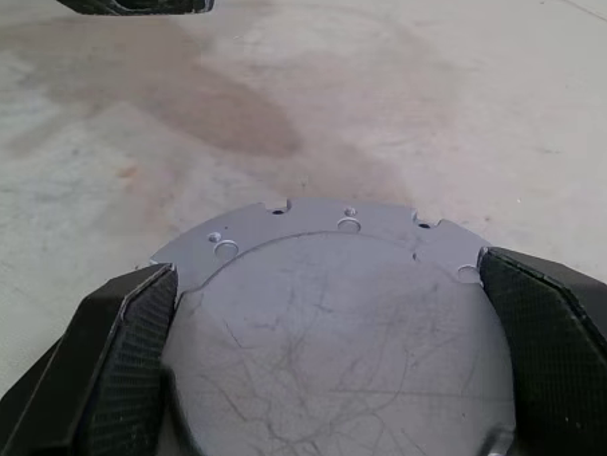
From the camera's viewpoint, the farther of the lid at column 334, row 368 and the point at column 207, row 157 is the point at column 207, row 157.
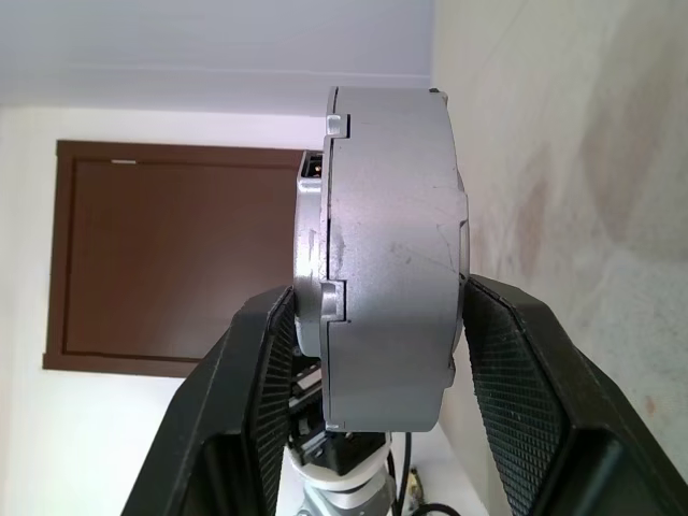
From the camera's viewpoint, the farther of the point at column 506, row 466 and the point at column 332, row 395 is the point at column 332, row 395.
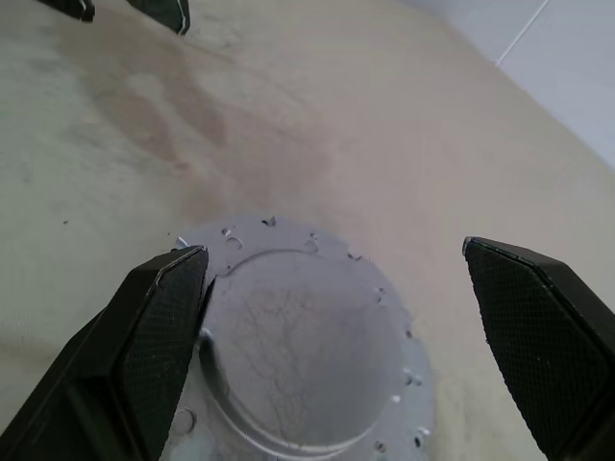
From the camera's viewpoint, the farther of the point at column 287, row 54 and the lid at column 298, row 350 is the point at column 287, row 54.
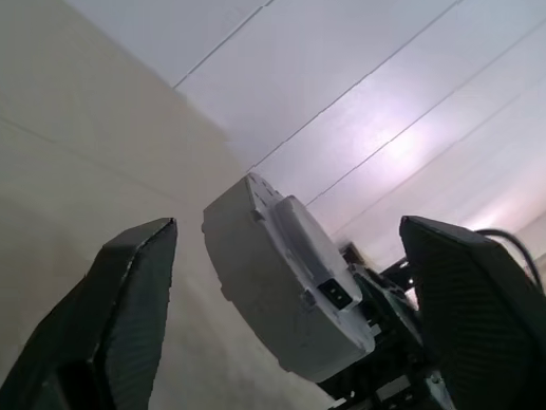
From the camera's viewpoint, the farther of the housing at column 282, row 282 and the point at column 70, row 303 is the housing at column 282, row 282.
